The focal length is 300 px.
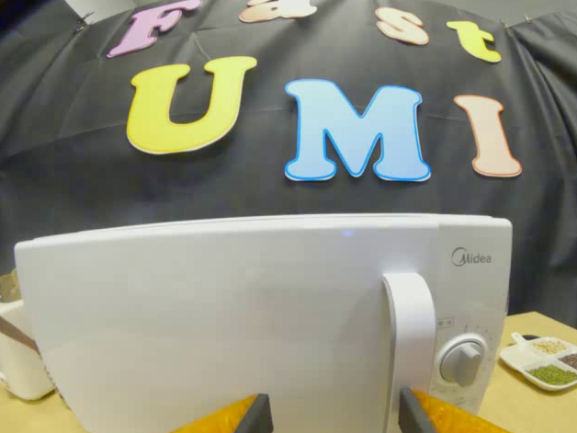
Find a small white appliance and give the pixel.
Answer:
(8, 347)

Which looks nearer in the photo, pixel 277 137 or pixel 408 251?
pixel 408 251

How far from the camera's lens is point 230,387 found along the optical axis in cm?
16.6

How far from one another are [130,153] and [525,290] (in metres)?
1.16

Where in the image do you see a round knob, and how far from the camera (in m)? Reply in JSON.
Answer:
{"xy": [463, 360], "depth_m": 0.171}

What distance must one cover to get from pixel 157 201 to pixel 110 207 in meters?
0.13

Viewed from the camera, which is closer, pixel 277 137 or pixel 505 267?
pixel 505 267

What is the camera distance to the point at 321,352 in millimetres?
163

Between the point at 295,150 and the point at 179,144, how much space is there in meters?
0.28

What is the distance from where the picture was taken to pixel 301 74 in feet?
2.38

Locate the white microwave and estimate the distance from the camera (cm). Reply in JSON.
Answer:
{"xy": [260, 332], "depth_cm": 16.6}

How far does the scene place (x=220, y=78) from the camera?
27.76 inches

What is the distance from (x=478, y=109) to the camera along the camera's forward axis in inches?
28.50

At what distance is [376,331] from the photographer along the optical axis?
0.16 m

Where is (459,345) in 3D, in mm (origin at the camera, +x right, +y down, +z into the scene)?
(133, 111, 179)

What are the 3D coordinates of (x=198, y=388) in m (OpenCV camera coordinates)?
(-0.069, 0.132, 0.167)

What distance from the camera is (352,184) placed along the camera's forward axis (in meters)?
0.69

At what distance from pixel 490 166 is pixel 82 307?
36.35 inches

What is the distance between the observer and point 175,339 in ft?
0.56

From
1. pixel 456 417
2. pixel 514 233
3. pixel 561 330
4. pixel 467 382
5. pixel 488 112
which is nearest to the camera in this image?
pixel 456 417
